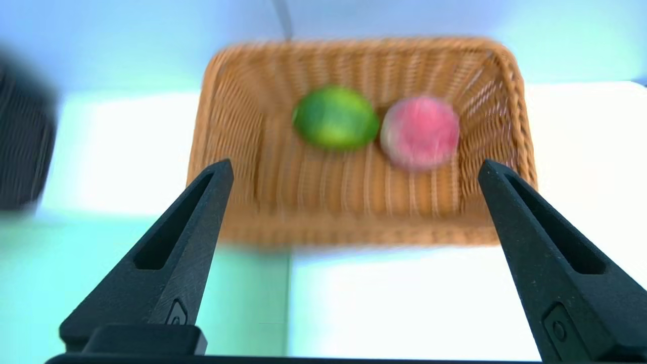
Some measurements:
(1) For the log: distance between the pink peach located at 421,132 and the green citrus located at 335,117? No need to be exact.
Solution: 8 centimetres
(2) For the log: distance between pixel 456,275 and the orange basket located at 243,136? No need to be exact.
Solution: 26 centimetres
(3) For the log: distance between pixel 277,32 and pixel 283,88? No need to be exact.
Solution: 6 centimetres
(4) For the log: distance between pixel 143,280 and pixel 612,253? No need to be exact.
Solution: 42 centimetres
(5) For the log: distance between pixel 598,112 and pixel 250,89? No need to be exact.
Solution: 39 centimetres
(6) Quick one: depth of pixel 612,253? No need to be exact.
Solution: 33 centimetres
